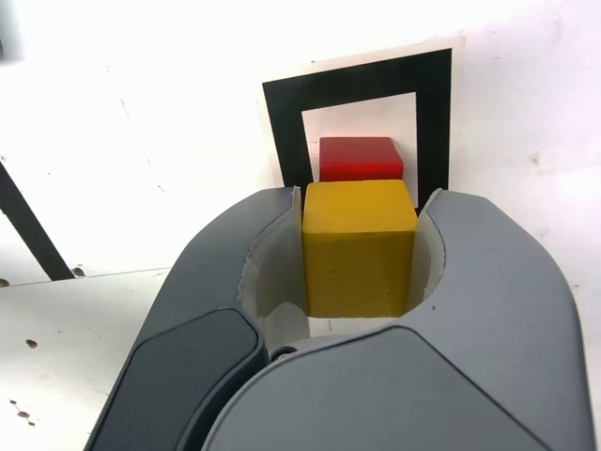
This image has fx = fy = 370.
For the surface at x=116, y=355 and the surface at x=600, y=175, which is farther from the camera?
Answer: The surface at x=116, y=355 is deeper.
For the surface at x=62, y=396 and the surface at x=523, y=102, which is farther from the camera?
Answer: The surface at x=62, y=396 is deeper.
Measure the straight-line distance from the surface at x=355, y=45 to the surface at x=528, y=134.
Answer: Straight line: 10.8 centimeters.
